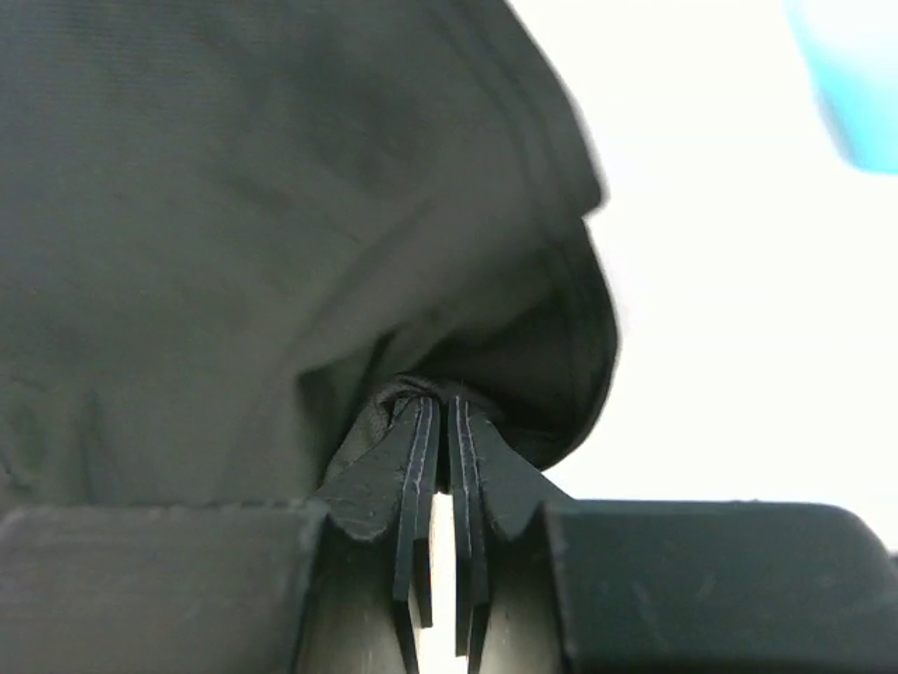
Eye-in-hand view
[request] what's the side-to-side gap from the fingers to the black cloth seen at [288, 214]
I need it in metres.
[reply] 0.039 m to the left
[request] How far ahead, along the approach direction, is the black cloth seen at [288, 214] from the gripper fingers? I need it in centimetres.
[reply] Approx. 3.7 cm
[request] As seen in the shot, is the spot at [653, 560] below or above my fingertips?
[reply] Below
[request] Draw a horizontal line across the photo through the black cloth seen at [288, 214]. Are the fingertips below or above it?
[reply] Below
